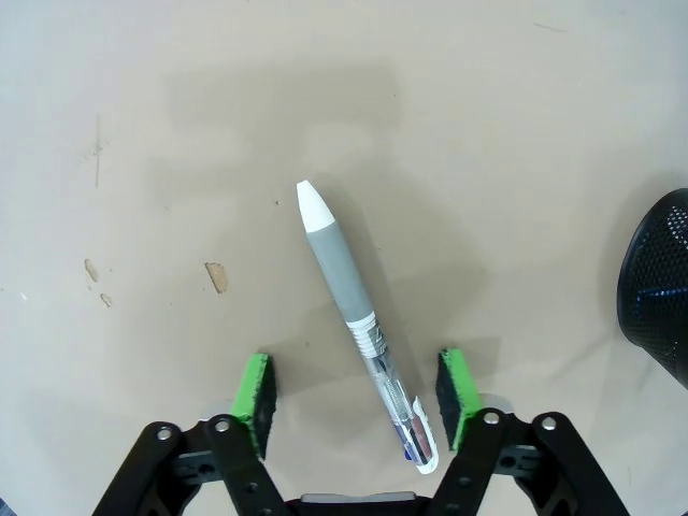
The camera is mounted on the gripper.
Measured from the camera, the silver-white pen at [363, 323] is 13.6 cm away.
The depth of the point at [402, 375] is 15.3 cm.
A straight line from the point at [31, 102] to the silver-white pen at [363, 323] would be 16.6 cm long.
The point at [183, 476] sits 9.0 cm from the camera.
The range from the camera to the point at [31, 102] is 11.6 cm.
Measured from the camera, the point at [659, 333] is 11.7 cm away.
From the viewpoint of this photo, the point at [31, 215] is 13.2 cm away.
